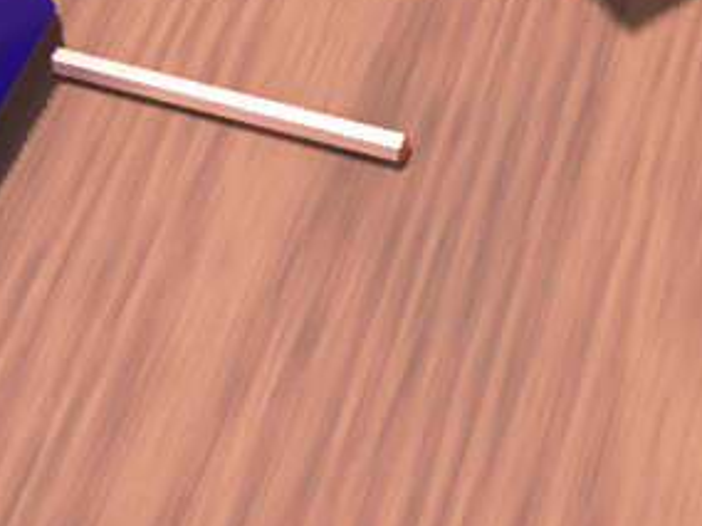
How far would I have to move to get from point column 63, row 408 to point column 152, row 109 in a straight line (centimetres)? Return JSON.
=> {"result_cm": 4.9}
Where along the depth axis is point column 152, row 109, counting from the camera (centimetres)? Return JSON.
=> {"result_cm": 19.8}
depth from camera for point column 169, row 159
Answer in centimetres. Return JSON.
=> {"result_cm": 19.3}
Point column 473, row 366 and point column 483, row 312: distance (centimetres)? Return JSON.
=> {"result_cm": 0.8}
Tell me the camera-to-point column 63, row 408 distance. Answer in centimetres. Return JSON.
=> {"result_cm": 17.6}
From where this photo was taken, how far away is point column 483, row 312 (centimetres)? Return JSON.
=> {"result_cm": 17.2}
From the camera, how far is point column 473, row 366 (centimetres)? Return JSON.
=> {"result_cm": 16.8}
